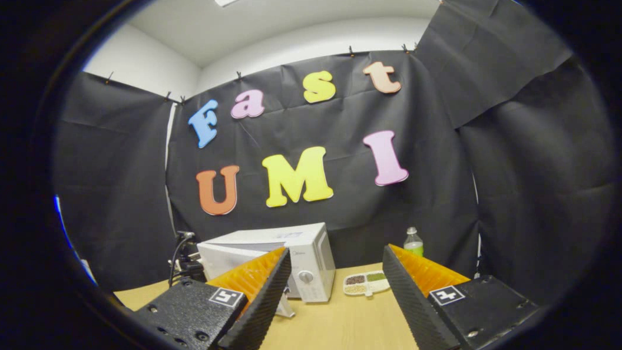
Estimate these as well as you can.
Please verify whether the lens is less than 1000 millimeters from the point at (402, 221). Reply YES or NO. YES.
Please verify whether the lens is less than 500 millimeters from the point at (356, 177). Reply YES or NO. NO.
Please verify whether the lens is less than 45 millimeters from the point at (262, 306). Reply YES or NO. NO.
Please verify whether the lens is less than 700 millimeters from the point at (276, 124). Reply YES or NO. NO.
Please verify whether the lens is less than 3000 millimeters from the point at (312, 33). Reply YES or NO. YES.
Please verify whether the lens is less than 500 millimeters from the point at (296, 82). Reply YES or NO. NO.
